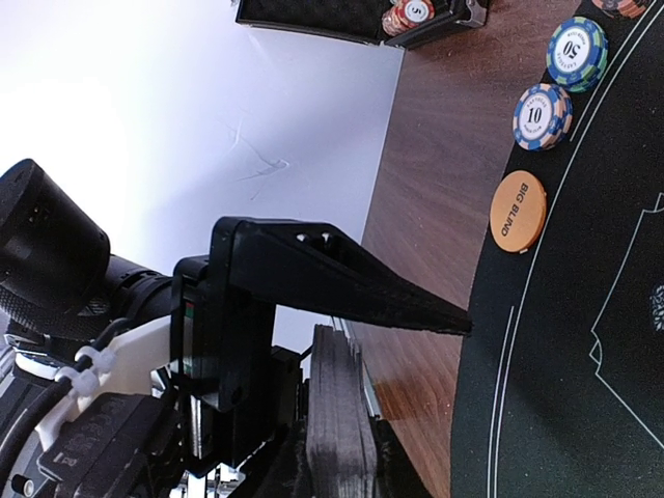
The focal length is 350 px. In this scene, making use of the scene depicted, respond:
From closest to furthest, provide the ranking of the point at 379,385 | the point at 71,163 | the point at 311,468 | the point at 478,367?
1. the point at 311,468
2. the point at 478,367
3. the point at 379,385
4. the point at 71,163

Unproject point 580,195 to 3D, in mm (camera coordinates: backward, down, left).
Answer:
(-144, -25, -120)

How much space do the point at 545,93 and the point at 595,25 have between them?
0.163 feet

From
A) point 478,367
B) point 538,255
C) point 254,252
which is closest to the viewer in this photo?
point 254,252

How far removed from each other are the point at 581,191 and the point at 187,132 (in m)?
0.505

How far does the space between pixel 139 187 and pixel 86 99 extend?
0.175 m

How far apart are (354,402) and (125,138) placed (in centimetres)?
54.6

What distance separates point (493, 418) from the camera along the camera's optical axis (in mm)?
181

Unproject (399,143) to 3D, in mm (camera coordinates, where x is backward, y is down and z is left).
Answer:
(-413, -125, -76)

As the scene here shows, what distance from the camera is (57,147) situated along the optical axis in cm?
44.5

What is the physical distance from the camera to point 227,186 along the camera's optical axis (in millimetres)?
524

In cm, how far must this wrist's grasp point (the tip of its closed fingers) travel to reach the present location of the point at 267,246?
6.1

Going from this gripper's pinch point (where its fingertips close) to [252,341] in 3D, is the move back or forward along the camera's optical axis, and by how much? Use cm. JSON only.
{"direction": "forward", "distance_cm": 3.8}

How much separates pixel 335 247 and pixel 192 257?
0.185 ft

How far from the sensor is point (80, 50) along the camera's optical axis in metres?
0.390

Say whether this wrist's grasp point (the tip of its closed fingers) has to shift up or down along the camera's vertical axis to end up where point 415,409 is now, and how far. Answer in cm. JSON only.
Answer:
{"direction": "down", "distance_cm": 9.0}

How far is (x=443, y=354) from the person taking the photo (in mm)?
258

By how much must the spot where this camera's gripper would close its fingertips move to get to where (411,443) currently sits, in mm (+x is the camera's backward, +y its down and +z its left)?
(-185, 122, -65)

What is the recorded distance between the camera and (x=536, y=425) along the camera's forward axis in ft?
0.481

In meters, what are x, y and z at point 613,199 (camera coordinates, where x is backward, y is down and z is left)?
(-0.123, -0.021, -0.124)

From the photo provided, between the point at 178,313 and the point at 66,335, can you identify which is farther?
the point at 66,335

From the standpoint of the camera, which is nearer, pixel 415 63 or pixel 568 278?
pixel 568 278

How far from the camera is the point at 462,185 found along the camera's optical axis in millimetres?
266

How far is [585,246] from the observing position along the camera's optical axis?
13.9 centimetres

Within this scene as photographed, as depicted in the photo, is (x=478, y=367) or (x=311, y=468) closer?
(x=311, y=468)

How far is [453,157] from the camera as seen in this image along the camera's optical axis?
11.09 inches

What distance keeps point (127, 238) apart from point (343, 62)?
453mm
